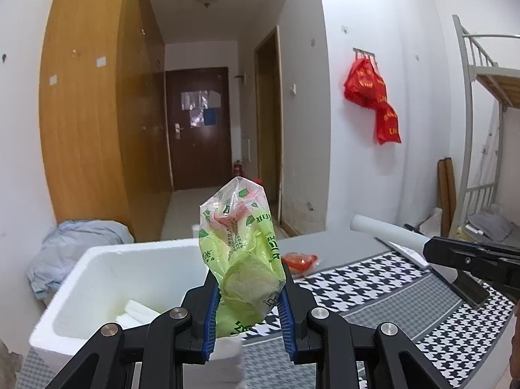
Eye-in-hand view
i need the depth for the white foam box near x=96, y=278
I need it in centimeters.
22.8

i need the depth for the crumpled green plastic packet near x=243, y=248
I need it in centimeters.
10.5

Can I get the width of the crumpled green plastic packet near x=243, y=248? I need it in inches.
1.4

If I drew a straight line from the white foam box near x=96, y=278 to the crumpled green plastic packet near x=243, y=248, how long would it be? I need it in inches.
9.0

